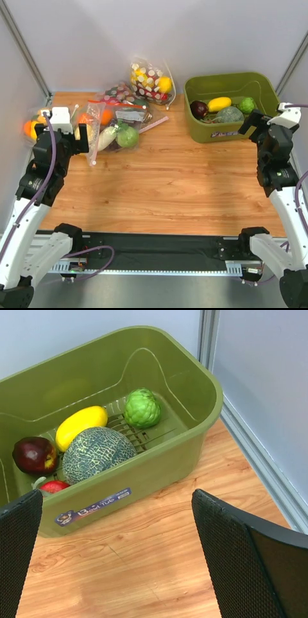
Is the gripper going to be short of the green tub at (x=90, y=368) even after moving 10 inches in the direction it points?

yes

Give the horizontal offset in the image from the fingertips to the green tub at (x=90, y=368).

2.1 inches to the left

